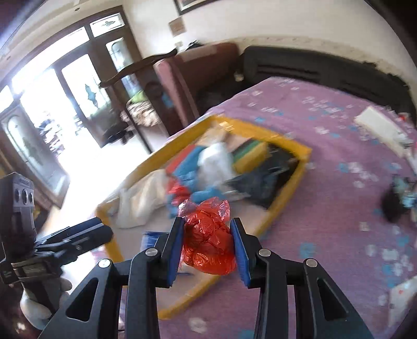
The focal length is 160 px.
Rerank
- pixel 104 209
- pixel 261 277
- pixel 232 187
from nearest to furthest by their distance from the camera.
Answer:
pixel 261 277 → pixel 232 187 → pixel 104 209

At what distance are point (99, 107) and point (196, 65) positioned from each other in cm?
208.5

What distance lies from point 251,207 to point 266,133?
0.453 ft

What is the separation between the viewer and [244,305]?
140 millimetres

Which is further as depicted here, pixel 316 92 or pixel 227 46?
pixel 227 46

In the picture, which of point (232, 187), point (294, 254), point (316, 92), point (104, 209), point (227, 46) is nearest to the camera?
point (294, 254)

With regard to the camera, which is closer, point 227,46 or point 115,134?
point 227,46

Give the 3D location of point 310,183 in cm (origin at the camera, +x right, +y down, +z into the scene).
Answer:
(16.8, 0.6, 21.8)

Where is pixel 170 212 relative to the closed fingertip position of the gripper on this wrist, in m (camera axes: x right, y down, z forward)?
(-0.051, 0.009, 0.091)

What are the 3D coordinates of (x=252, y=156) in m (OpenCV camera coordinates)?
(0.079, -0.039, 0.261)

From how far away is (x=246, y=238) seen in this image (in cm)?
8.8

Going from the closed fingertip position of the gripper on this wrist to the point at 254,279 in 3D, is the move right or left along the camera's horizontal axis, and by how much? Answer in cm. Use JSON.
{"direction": "right", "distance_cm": 2.1}

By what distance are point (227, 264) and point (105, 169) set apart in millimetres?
2325

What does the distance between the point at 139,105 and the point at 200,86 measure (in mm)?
1224

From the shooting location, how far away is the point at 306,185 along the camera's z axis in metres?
0.219

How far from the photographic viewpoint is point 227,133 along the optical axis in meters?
0.333

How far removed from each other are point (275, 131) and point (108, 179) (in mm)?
1999

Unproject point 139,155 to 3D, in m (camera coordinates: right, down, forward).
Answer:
(-0.829, -0.303, 1.864)

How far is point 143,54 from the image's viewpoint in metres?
2.236

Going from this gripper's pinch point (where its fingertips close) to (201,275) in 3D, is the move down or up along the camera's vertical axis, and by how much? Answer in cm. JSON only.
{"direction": "down", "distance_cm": 7.7}

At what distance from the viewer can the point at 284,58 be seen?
100.1cm

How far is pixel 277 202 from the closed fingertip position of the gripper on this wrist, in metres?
0.096

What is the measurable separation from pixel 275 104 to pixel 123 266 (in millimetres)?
490

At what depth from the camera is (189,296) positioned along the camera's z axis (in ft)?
0.457

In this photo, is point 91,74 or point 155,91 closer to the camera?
point 155,91

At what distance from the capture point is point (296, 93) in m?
0.431

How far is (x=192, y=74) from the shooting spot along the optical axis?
113.8 centimetres
